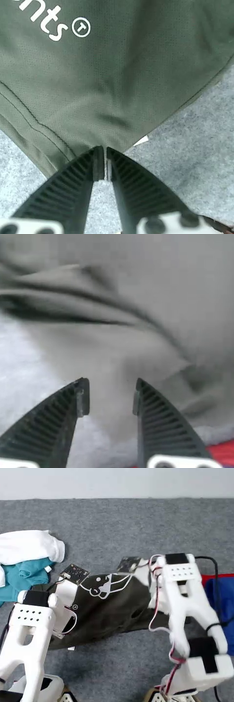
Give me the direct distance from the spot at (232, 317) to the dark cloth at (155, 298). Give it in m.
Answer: 0.048
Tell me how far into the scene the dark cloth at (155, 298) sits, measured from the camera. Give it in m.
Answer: 0.145
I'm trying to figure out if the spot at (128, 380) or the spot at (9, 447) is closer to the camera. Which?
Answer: spot at (9, 447)
